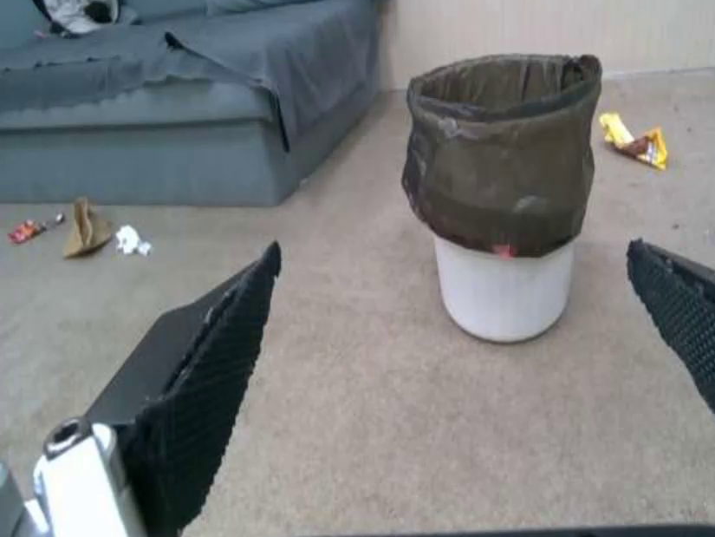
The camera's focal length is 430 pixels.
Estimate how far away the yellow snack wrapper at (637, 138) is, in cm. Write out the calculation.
Physical size ≈ 17.4 cm
Edge pixels: (600, 123), (667, 151)
Size in pixels = sqrt((667 - 600)^2 + (151 - 123)^2) = 73 px
Distance = focal length * physical size / size in pixels = 430 * 17.4 / 73 = 102.5 cm
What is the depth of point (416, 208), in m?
0.59
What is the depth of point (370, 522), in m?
0.44
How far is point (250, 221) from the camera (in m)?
0.99
